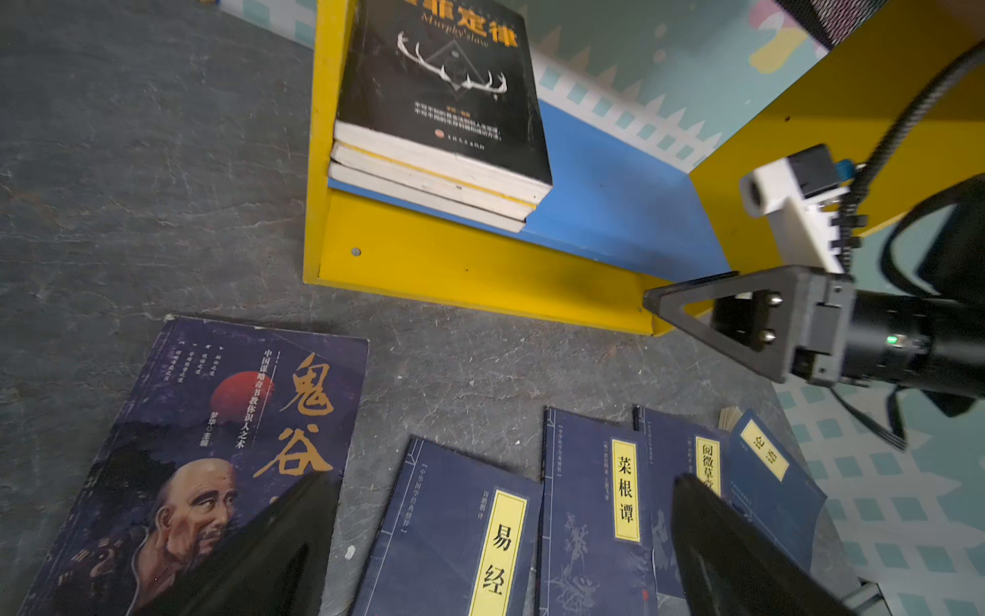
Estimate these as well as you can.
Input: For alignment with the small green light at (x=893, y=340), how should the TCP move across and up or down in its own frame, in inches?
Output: It's 9.7 in to the right and 1.2 in down in the gripper's frame.
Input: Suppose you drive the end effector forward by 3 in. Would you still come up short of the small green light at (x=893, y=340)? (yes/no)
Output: Yes.
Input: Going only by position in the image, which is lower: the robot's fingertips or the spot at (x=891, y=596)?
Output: In the image, the spot at (x=891, y=596) appears lower than the robot's fingertips.
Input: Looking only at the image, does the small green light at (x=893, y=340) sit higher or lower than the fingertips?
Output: In the image, the small green light at (x=893, y=340) appears higher than the fingertips.
